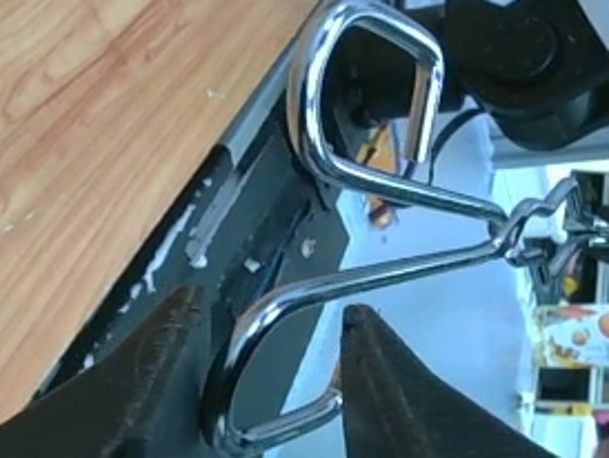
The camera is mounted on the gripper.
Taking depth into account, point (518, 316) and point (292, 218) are 55.3cm apart.
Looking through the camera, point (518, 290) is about 94.6cm away.
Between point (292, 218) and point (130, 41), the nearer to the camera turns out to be point (130, 41).
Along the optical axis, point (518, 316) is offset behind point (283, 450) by 51.9cm.
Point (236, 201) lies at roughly 39.6cm from the camera.
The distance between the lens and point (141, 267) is 32.8cm.
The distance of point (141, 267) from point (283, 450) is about 13.7cm.
